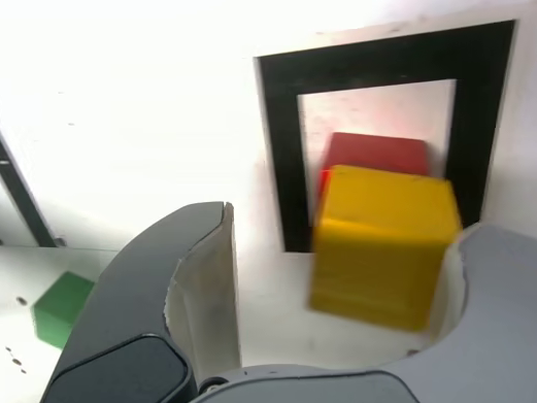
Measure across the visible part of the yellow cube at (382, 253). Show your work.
Real span ~ 5.1 cm
Edges: (366, 321), (401, 174)
Span in pixels = sqrt((401 - 366)**2 + (321 - 174)**2) = 151 px
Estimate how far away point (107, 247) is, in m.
0.28
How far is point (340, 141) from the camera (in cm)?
17.7
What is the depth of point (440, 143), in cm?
17.4
